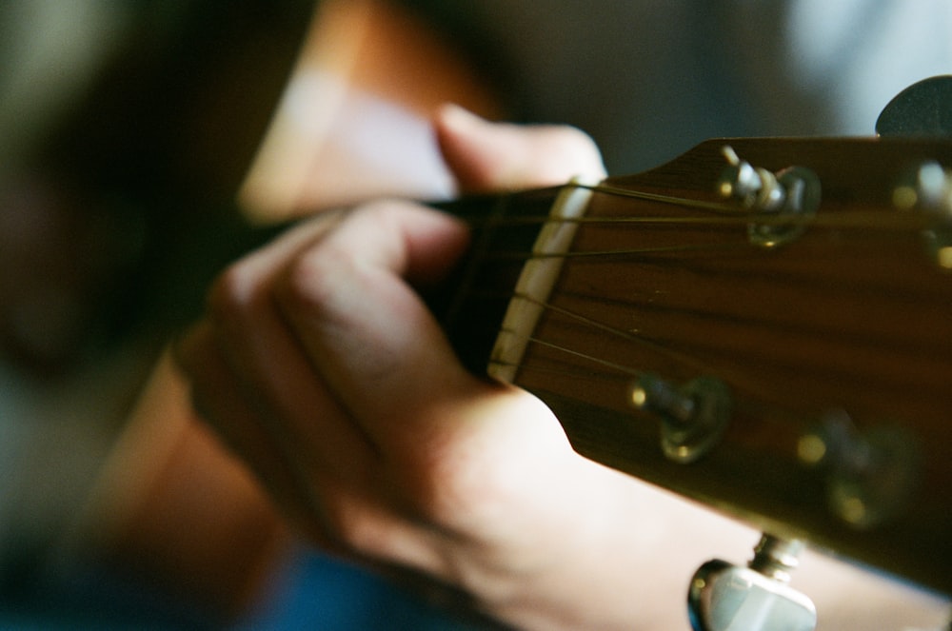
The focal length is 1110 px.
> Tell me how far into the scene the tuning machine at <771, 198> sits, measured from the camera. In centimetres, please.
24.9 centimeters
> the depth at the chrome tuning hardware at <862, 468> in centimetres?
21.4 centimeters
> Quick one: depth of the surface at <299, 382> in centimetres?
36.0 centimeters
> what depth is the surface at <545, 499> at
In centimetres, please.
33.4 centimeters
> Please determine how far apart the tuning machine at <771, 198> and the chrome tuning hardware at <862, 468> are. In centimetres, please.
6.7 centimeters
